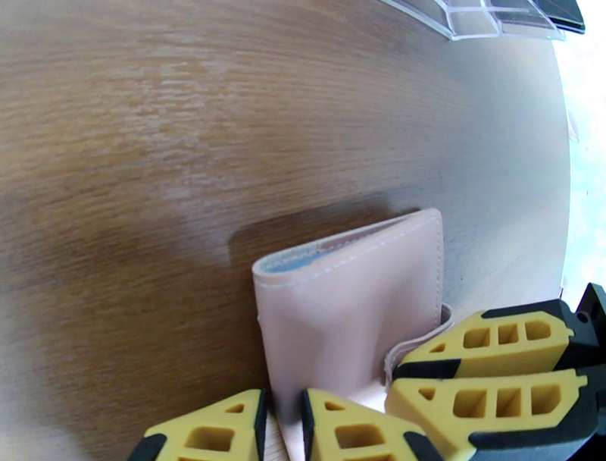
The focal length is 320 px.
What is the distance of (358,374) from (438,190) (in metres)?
0.08

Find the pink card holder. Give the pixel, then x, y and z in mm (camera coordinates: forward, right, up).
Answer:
(341,304), at (83, 14, -17)

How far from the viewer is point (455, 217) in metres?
0.13

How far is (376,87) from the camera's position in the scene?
0.316 ft

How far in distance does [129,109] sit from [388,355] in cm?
10.4

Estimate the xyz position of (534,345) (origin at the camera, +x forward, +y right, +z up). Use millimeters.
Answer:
(73, 78, -33)

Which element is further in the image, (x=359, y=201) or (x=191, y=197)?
(x=359, y=201)

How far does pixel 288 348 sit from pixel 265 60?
0.08 m

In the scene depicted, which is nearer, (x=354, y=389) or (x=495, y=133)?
(x=354, y=389)

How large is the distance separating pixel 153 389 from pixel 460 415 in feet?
0.29

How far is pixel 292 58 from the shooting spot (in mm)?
80

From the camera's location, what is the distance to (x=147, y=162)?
6.6 cm

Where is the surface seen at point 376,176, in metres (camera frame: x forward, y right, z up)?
(0.101, 0.029, 0.021)

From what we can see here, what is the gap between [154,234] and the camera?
0.229ft

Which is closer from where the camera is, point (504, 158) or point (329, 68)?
point (329, 68)

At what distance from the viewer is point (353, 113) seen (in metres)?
0.09

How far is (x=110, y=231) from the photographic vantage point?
0.212ft

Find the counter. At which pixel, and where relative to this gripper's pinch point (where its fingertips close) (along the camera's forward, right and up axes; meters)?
(189,113), offset (-0.021, -0.026, 0.078)

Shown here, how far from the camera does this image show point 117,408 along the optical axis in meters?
0.07
